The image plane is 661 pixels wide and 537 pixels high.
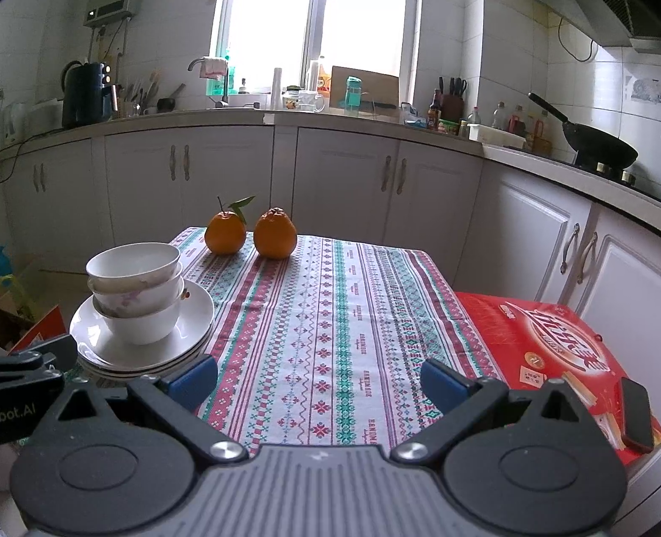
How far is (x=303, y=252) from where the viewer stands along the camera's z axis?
2.019ft

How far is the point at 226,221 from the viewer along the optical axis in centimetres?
54.3

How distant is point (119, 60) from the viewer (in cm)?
118.4

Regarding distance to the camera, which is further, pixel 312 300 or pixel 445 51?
pixel 445 51

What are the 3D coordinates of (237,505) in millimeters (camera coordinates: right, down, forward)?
(-13, 35, 36)

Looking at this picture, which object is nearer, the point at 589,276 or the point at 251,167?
the point at 589,276

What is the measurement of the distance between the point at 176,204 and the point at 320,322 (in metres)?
1.010

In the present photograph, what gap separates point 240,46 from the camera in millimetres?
1366

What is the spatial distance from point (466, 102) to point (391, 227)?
0.814 m

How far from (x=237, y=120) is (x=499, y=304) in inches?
39.77

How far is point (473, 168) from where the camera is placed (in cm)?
114.7

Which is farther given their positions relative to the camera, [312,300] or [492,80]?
[492,80]

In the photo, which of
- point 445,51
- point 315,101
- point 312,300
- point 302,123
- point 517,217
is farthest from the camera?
point 445,51

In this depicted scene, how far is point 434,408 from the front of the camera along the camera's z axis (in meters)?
0.298

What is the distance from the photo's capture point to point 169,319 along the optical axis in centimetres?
29.6

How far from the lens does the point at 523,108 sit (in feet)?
3.934

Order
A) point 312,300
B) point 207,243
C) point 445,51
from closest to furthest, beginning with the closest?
point 312,300 < point 207,243 < point 445,51

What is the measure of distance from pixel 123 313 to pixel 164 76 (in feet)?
5.383

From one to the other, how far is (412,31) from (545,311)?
1612 millimetres

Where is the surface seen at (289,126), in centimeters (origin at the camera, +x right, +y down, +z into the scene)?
(-14.5, -51.4, 105.8)

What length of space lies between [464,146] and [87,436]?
1.290 metres

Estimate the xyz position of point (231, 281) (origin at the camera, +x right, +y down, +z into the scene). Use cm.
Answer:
(-15.8, 2.0, 48.8)

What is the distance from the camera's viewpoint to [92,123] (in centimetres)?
98.7
